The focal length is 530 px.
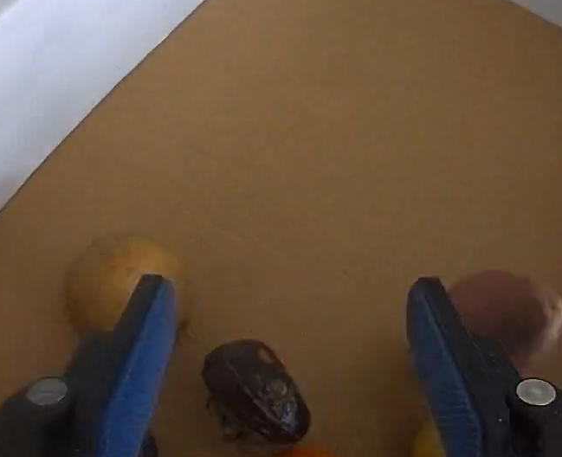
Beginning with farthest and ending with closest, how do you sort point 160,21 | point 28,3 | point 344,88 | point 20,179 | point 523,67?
point 523,67, point 344,88, point 160,21, point 20,179, point 28,3

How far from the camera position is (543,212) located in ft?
0.908

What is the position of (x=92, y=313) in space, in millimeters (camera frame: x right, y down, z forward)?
(-64, 30, 174)

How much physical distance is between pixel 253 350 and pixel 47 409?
10.1 centimetres

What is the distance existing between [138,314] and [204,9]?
252mm

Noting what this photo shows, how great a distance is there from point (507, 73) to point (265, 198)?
0.674ft

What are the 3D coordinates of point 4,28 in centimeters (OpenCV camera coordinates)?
(-9.7, -6.6, 15.8)

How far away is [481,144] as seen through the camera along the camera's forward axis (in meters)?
0.294

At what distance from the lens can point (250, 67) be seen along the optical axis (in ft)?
0.957

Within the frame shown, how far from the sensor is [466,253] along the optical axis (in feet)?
0.834

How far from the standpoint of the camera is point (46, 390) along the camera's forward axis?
8.1cm

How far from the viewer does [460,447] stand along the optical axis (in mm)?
78

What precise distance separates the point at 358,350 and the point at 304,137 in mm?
114

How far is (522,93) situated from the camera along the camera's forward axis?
1.069 feet

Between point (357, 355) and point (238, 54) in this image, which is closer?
point (357, 355)

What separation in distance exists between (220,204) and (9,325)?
0.356ft

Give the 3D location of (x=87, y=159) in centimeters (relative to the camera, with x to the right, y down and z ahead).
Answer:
(-9.2, -3.1, 24.1)

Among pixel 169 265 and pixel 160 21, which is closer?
pixel 169 265

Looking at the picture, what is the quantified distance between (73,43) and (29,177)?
2.62 inches

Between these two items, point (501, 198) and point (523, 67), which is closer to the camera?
point (501, 198)

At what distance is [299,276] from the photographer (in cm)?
23.3

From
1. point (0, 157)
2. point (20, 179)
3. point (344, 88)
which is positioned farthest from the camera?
point (344, 88)

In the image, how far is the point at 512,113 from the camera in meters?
0.314
